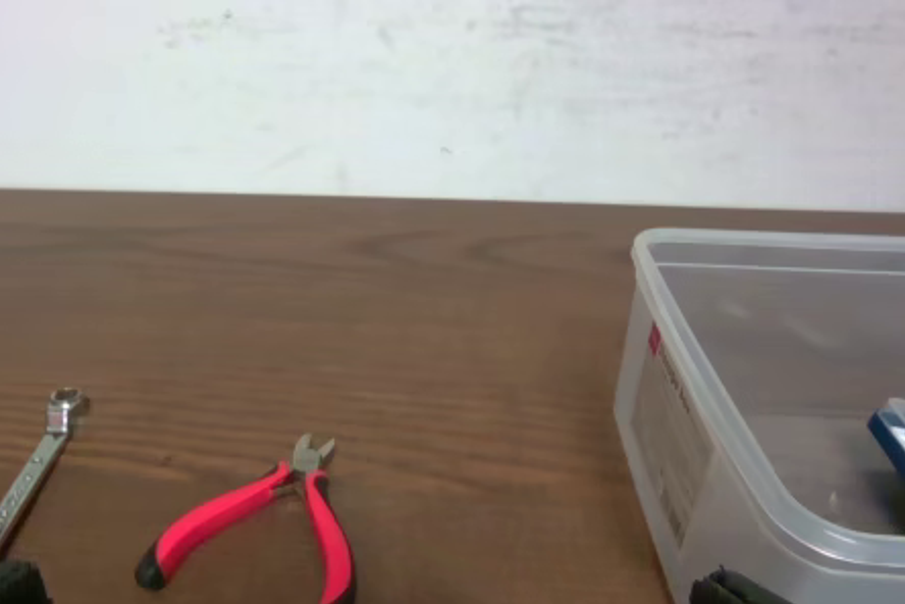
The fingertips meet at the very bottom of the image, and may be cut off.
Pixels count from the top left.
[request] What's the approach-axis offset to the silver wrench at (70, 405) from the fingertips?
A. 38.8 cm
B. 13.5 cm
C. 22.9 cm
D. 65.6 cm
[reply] C.
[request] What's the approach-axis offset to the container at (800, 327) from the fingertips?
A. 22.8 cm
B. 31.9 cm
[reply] A.
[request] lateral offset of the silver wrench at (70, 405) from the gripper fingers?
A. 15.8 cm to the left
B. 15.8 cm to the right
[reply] A.
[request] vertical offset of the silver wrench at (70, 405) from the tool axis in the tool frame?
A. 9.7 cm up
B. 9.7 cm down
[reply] B.
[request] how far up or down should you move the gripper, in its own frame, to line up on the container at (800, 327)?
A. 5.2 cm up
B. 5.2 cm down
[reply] B.
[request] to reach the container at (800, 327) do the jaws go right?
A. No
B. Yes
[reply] B.
